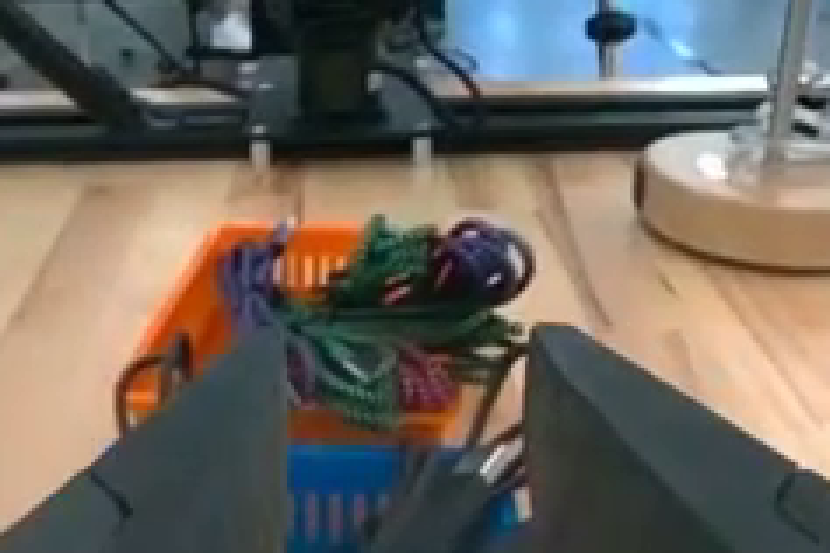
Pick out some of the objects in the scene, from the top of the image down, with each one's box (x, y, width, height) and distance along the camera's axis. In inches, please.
1. purple cable bundle: [431, 217, 105, 91]; 13.6 in
2. orange plastic basket: [126, 220, 347, 224]; 17.7 in
3. purple cable bundle: [217, 224, 98, 178]; 17.9 in

